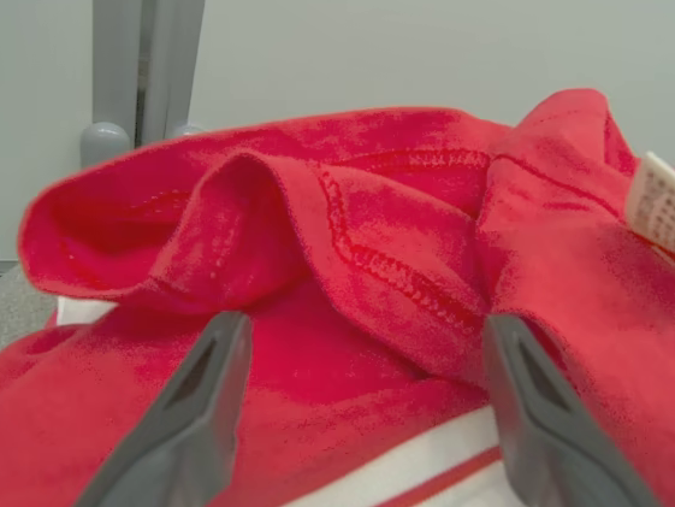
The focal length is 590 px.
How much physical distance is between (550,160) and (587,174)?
0.034ft

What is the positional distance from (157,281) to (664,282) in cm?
11.4

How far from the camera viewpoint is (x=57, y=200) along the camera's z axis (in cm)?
15.1

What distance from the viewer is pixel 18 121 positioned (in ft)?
1.66

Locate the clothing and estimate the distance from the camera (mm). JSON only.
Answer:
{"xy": [359, 211], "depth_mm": 146}

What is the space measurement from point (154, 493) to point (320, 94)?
0.54m

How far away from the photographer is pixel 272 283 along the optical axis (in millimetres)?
143

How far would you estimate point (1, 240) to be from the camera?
571 mm

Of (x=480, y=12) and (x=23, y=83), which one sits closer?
(x=23, y=83)

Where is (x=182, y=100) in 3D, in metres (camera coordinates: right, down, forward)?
(-0.136, -0.134, 0.541)

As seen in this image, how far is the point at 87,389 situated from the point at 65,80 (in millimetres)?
442

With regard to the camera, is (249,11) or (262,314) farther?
(249,11)

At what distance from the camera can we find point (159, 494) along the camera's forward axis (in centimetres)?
7.3

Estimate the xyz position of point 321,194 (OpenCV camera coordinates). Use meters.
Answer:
(-0.004, -0.014, 0.140)

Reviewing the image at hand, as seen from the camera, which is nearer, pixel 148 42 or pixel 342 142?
pixel 342 142

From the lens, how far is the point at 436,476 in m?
0.13

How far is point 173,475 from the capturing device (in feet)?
0.25

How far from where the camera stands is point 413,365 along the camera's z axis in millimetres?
137
